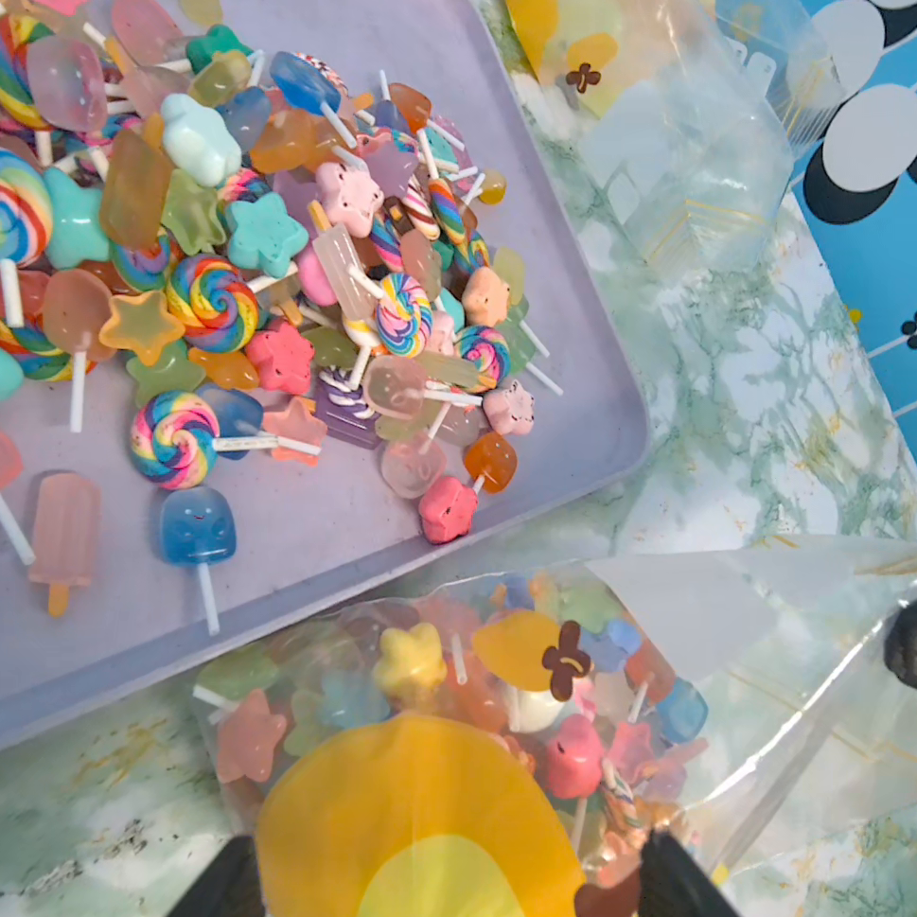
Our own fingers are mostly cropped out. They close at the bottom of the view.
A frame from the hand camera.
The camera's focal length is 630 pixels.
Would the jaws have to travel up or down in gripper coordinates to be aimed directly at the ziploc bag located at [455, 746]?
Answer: down
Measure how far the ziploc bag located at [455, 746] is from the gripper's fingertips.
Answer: 2 inches
